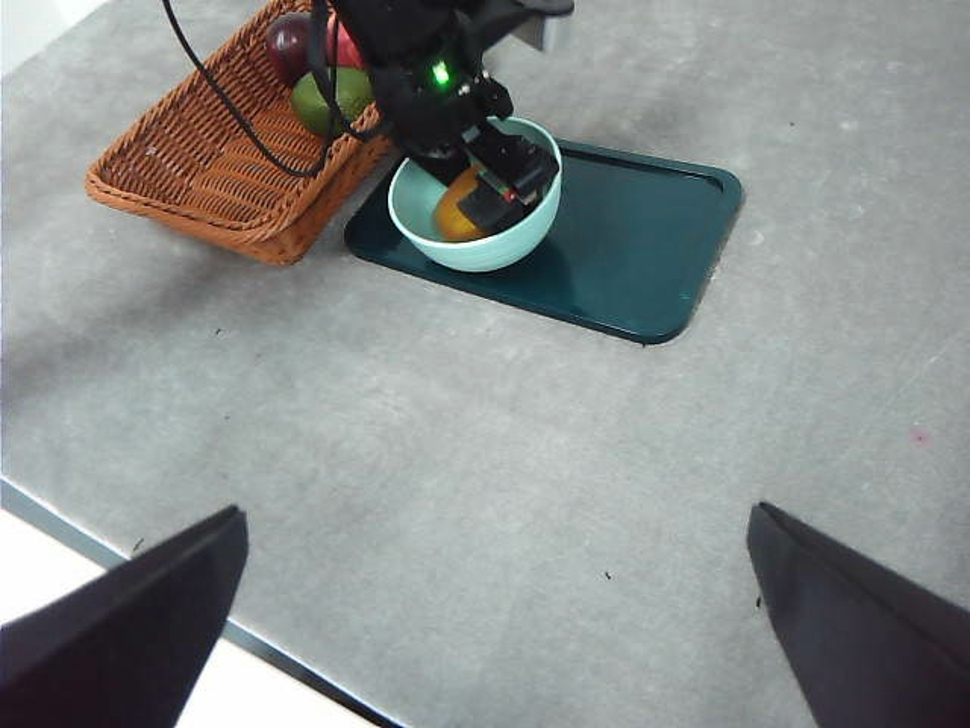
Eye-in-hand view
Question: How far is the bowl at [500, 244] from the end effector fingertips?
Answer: about 33.0 centimetres

